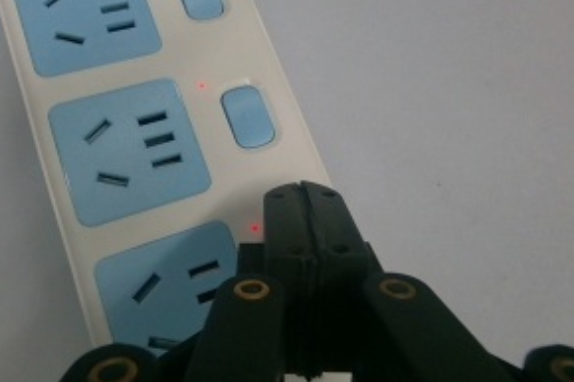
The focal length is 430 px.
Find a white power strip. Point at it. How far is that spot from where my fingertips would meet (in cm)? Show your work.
Where the fingertips would meet: at (296, 220), depth ≈ 11.4 cm
White power strip: at (171, 131), depth ≈ 11.6 cm
Forward = object depth − fingertip depth = 11.6 − 11.4 = 0.2 cm
Right of the fingertips ≈ -3.3 cm
Down from the fingertips ≈ -2.4 cm
Distance = √(forward² + right² + down²) = √(0.2² + (-3.3)² + (-2.4)²) = 4.1 cm
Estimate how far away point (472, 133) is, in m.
0.166
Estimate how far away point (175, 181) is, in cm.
11.3
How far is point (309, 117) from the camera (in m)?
0.157
